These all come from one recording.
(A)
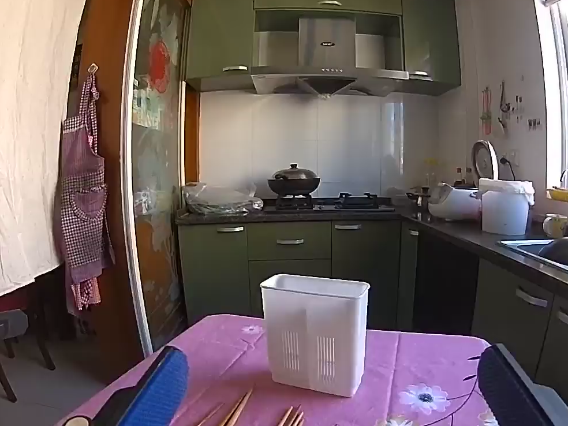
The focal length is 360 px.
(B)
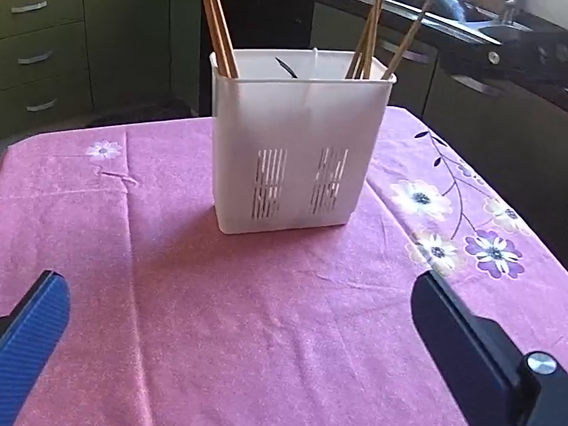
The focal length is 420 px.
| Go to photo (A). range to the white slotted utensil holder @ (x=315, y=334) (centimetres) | 47 |
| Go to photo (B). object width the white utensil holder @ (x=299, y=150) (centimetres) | 14 |
